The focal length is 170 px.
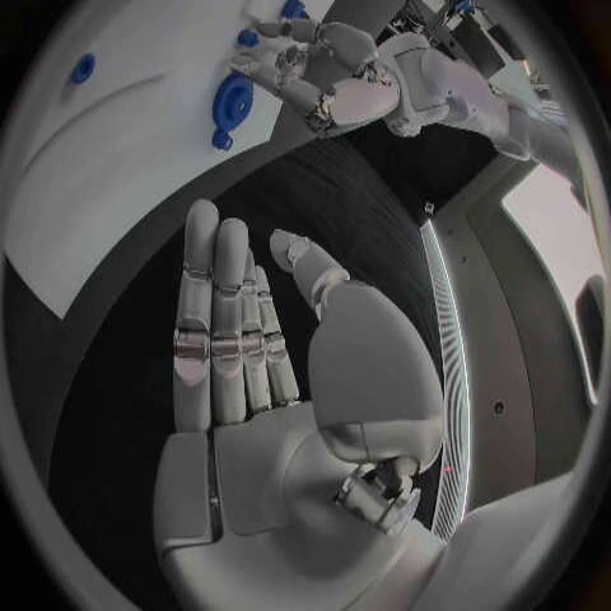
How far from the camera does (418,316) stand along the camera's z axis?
1.28 meters

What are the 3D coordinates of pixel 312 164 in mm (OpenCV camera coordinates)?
(108, -940, 1248)

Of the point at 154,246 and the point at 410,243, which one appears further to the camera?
the point at 410,243

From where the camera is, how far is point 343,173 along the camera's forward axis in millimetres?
1468

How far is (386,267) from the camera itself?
4.085 ft

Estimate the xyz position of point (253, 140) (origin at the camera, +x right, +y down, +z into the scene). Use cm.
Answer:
(-8.3, -24.0, 25.0)

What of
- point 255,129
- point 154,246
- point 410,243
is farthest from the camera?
point 410,243

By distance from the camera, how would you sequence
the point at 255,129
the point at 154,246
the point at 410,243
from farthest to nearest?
the point at 410,243 → the point at 255,129 → the point at 154,246

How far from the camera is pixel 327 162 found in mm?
1404

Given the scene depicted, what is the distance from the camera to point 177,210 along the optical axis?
7.66 inches

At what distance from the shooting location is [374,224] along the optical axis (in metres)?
1.41

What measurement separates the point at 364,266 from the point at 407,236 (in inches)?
51.36

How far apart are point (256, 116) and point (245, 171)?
0.12 m

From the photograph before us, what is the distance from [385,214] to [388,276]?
80.5cm

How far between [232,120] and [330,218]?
1039mm

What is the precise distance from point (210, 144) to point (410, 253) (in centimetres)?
207.3

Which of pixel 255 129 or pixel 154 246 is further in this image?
pixel 255 129

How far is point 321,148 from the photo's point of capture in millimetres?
1472

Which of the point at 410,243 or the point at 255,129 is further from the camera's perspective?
the point at 410,243

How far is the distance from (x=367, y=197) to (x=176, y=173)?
1.80m

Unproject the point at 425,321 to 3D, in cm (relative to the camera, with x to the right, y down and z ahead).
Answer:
(118.3, 12.5, 134.5)

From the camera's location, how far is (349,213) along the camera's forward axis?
1.25 m

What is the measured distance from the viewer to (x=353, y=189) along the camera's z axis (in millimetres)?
1455
